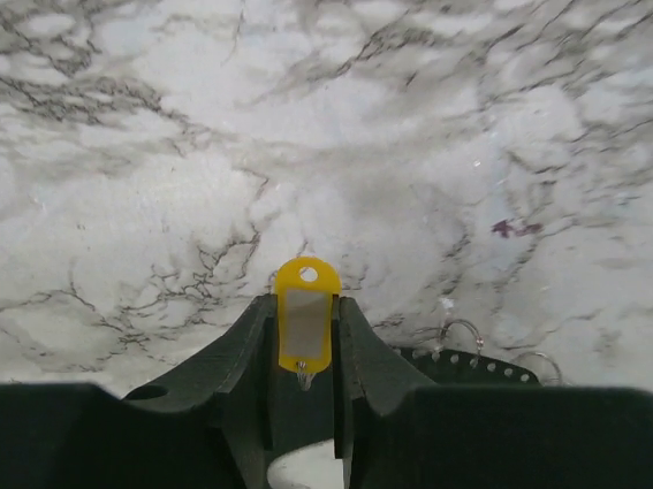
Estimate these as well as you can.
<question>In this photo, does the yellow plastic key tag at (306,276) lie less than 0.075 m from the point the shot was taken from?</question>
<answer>No</answer>
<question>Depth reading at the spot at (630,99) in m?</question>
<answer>Around 0.218 m.</answer>
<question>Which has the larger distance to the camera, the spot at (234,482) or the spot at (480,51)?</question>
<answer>The spot at (480,51), it's more distant.</answer>
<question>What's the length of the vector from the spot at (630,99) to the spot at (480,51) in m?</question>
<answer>Around 0.078 m.</answer>
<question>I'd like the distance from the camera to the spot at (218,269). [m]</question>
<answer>The depth is 0.221 m.</answer>
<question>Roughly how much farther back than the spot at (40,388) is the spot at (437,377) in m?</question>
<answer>About 0.192 m.</answer>
